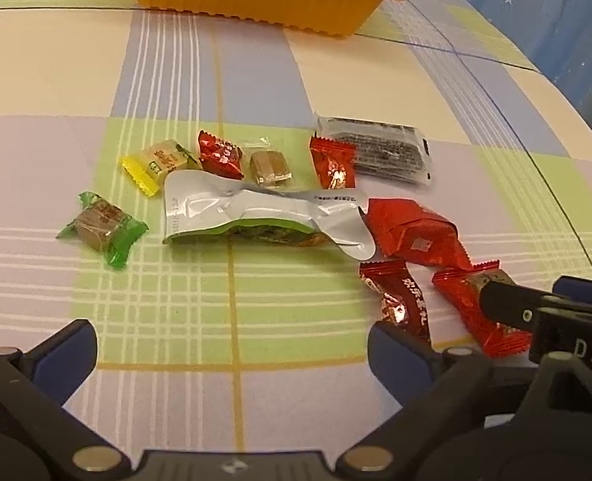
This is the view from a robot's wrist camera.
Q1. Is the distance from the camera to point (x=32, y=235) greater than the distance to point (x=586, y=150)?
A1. No

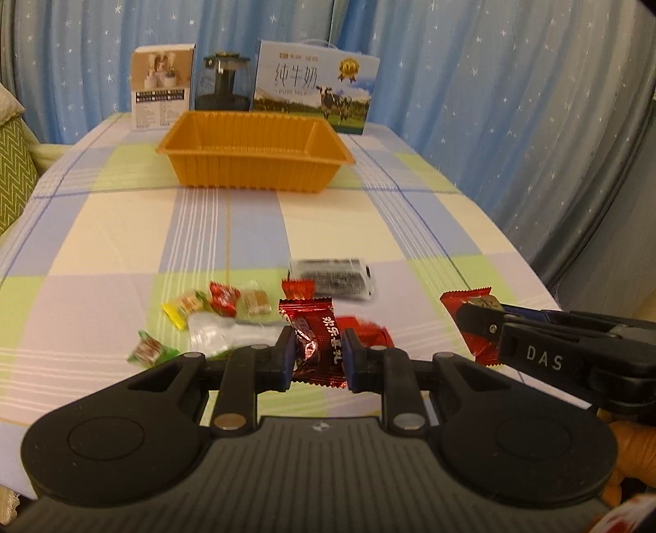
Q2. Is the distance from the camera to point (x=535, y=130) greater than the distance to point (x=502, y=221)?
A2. No

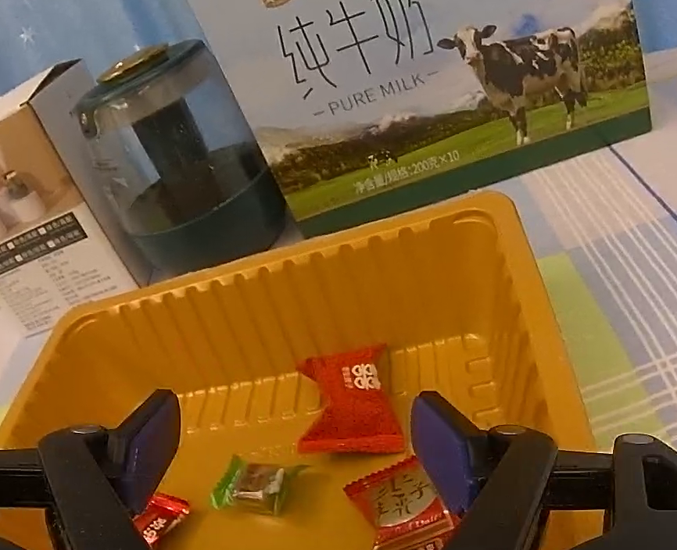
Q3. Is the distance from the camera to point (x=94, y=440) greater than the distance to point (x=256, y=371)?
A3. No

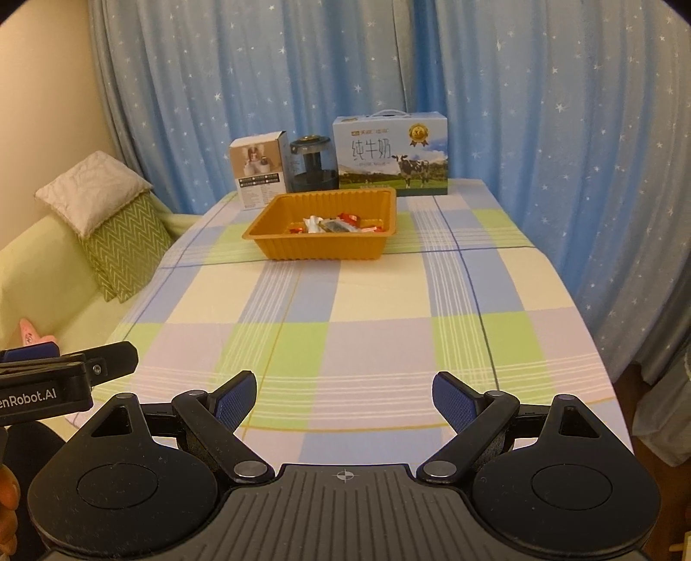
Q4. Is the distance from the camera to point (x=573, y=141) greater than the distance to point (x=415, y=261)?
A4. Yes

